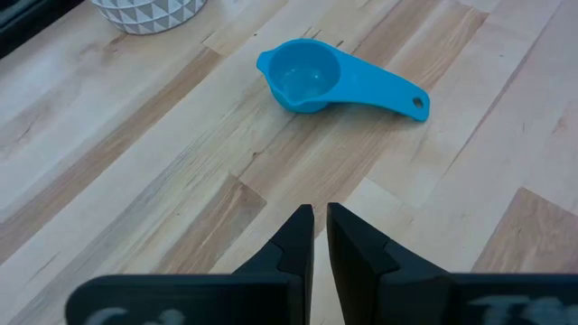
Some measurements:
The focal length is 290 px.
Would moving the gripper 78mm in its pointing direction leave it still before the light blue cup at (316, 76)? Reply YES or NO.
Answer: YES
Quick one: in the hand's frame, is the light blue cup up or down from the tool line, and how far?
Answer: Up 42mm
